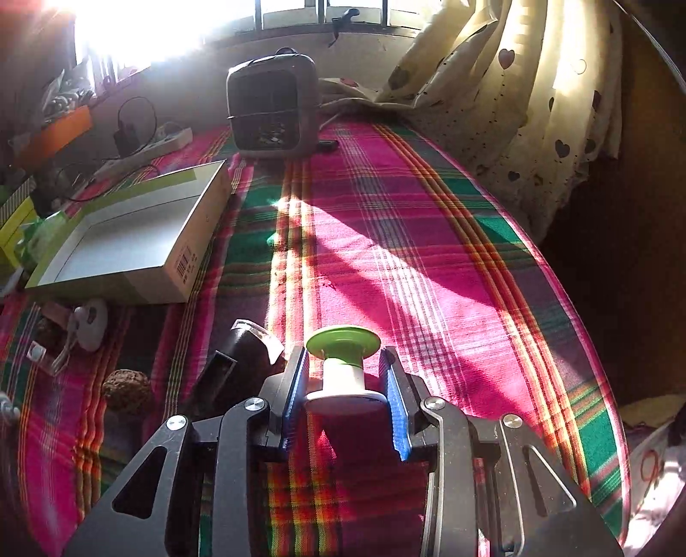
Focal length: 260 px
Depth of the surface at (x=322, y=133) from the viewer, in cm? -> Depth: 36.1 centimetres.
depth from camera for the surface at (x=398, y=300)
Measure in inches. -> Maybe 6.1 inches.
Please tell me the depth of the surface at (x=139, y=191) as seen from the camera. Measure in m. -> Somewhere near 0.222 metres.
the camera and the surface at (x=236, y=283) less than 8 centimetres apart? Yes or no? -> No
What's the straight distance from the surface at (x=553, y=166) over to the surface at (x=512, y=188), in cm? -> Close to 15.4 centimetres.
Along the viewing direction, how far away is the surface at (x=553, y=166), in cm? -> Roughly 48.8 centimetres from the viewpoint.
